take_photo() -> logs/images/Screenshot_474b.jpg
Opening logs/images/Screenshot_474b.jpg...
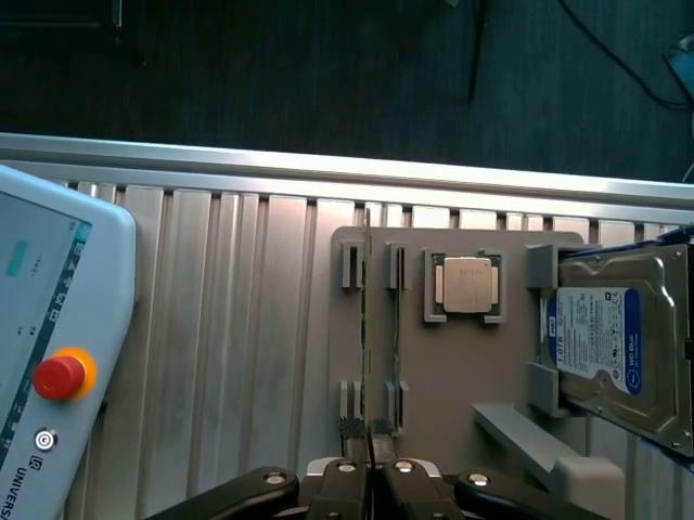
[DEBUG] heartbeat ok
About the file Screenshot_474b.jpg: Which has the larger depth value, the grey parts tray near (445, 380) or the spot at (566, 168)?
The spot at (566, 168).
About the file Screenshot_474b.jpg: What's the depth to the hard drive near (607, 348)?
0.254 m.
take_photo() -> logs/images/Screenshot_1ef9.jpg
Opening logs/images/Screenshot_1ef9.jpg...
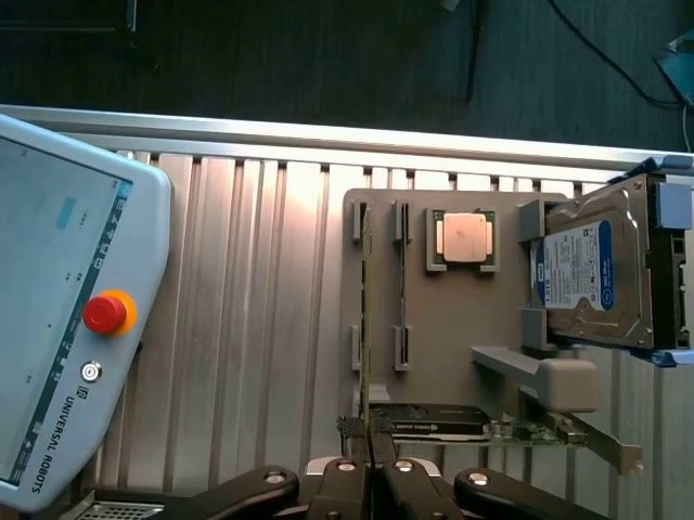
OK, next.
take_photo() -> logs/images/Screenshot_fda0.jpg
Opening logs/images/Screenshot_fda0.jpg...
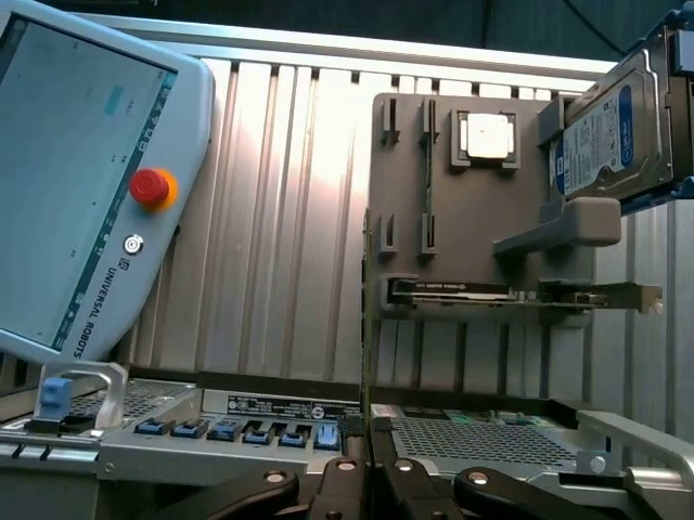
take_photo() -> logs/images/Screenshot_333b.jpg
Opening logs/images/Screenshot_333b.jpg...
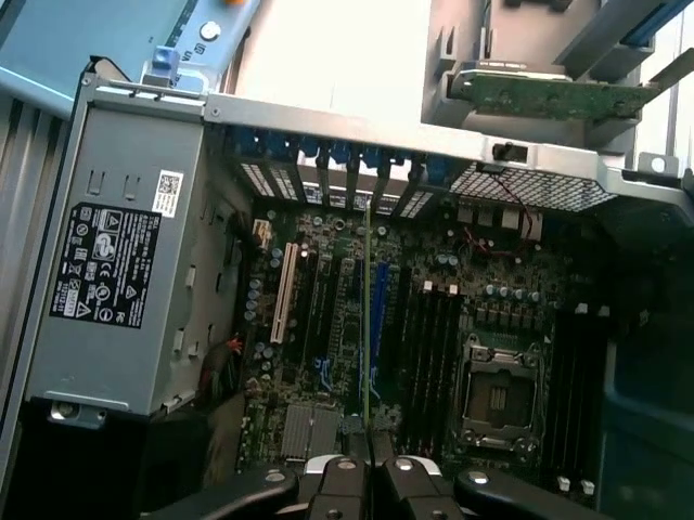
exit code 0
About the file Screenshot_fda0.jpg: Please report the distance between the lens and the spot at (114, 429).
0.242 m.
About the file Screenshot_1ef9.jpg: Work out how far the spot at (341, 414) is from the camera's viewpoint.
0.374 m.
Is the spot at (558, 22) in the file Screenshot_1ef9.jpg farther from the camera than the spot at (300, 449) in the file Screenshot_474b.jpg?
Yep.
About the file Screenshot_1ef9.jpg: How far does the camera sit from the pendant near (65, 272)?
0.351 m.
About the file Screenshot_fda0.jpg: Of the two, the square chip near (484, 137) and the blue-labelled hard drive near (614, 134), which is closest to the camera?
The blue-labelled hard drive.
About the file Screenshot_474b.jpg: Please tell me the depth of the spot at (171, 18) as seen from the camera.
1.222 m.
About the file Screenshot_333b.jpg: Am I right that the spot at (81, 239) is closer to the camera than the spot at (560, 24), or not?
Yep.
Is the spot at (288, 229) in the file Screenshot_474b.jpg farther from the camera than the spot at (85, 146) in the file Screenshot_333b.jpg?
Yep.
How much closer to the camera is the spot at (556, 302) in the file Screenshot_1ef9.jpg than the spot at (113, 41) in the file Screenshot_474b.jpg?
0.779 m.
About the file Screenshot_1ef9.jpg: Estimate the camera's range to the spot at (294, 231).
0.393 m.
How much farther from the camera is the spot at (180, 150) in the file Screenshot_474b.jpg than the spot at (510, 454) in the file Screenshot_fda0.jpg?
0.095 m.
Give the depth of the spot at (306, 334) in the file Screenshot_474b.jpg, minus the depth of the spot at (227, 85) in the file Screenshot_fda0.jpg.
-0.067 m.
